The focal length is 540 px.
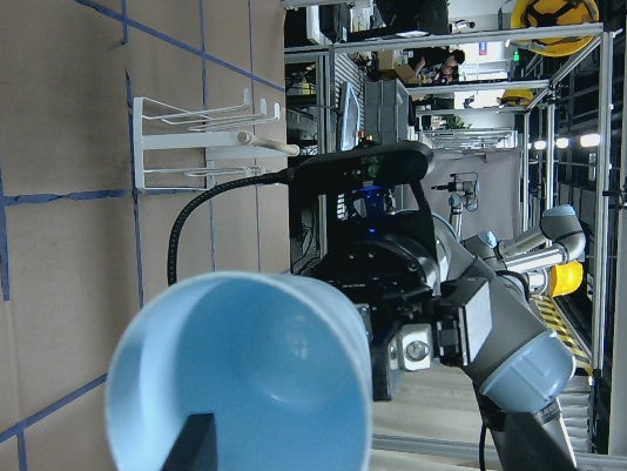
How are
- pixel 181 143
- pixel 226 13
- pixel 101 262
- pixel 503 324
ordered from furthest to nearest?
pixel 226 13, pixel 181 143, pixel 101 262, pixel 503 324

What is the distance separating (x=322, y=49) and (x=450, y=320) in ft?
5.798

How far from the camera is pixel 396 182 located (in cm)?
31.9

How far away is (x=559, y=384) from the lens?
16.40 inches

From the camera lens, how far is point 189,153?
36.92 inches

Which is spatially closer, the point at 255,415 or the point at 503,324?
the point at 255,415

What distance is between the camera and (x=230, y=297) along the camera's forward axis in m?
0.183

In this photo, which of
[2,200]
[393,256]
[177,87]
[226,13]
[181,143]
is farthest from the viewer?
[226,13]

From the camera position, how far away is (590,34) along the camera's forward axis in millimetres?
1688

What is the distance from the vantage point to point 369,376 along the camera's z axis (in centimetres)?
16.4

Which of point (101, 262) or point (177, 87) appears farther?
point (177, 87)

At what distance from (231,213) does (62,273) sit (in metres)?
0.491

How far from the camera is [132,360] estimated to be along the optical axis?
15.5 cm

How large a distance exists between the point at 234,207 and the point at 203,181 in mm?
138

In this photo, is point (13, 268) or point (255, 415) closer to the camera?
point (255, 415)

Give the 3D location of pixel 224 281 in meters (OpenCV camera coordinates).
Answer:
(-0.026, 0.013, 0.159)

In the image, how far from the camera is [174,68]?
2.910 ft

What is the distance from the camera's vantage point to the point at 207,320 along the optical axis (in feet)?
0.598

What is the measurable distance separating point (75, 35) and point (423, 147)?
52.9 cm

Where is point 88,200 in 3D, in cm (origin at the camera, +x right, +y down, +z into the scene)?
(-28.3, -4.5, 69.0)

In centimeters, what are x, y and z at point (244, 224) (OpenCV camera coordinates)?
(-14.8, -2.3, 117.4)

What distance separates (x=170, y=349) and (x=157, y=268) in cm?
70.2

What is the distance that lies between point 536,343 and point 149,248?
586 mm
